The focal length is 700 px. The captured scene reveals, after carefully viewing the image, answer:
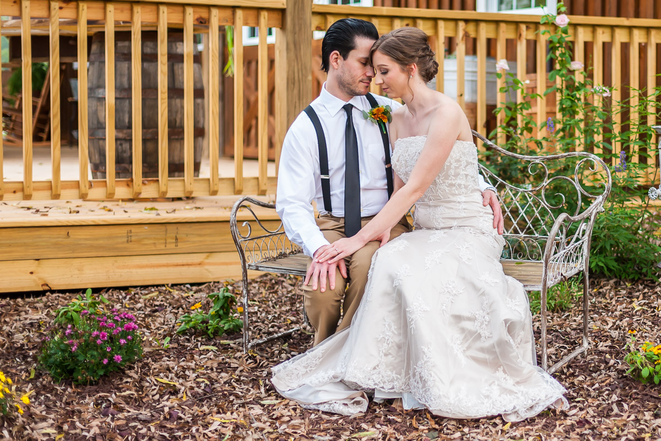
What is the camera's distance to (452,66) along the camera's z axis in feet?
20.8

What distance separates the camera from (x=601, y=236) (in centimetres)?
418

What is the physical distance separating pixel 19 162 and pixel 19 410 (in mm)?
5425

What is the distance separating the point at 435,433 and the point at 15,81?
33.4 feet

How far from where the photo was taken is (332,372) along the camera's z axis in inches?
109

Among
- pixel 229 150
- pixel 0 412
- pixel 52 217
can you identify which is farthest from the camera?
pixel 229 150

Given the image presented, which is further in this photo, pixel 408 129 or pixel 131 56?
pixel 131 56

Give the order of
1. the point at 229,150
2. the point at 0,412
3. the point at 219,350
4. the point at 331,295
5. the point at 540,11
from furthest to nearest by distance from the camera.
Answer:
the point at 229,150
the point at 540,11
the point at 219,350
the point at 331,295
the point at 0,412

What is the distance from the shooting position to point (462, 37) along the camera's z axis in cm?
479

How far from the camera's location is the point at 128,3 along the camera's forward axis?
4.22 meters

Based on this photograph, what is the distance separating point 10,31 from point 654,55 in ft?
17.6

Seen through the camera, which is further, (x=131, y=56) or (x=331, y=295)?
(x=131, y=56)

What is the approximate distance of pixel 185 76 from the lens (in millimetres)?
4348

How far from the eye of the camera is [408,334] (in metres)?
2.61

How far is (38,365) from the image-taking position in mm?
3039

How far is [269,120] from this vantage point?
8820 mm

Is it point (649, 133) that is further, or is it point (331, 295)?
point (649, 133)

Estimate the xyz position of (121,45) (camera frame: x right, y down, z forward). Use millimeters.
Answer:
(-1500, -1255, 5020)

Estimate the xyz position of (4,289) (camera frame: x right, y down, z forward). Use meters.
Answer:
(-1.91, 0.40, 4.09)

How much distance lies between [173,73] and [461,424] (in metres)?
3.49

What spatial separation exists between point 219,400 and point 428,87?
158 centimetres

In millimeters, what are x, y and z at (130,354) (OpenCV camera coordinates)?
(-873, 586, 3059)

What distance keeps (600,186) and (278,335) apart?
2428mm
